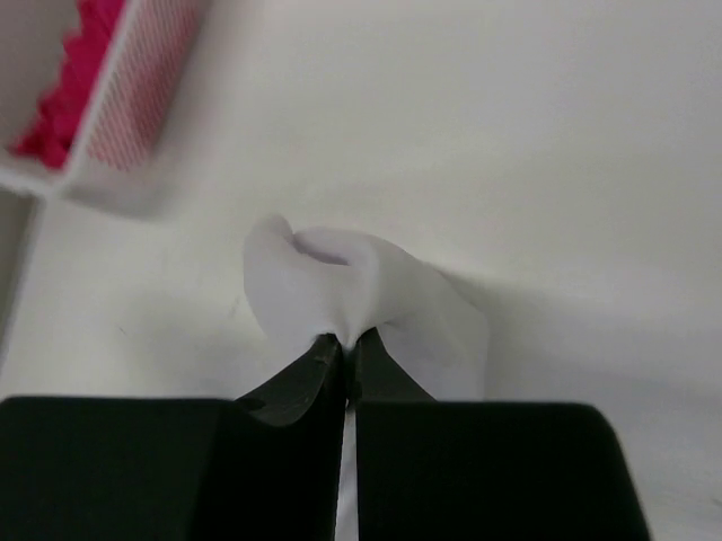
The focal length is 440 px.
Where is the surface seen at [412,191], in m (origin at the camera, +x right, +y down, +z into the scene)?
(0.037, -0.068, 0.398)

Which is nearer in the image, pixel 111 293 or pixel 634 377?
pixel 634 377

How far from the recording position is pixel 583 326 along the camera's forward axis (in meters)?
0.34

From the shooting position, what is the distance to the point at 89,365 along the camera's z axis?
1.611 ft

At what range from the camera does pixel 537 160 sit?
367 millimetres

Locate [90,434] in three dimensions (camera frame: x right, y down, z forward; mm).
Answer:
(-21, 12, 32)

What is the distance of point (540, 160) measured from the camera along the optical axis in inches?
14.40

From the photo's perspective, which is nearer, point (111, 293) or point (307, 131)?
point (307, 131)

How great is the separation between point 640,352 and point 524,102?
0.22m

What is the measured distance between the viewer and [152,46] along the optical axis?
441 millimetres

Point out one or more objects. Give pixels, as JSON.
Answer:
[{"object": "white t-shirt", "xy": [340, 276]}]

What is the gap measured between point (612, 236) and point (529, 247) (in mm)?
61

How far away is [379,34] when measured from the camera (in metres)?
0.43

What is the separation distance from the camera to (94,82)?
0.48 m

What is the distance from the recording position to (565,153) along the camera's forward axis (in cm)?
36.0

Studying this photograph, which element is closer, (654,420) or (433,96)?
(654,420)

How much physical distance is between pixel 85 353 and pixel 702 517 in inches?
23.11

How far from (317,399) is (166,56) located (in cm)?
50.4
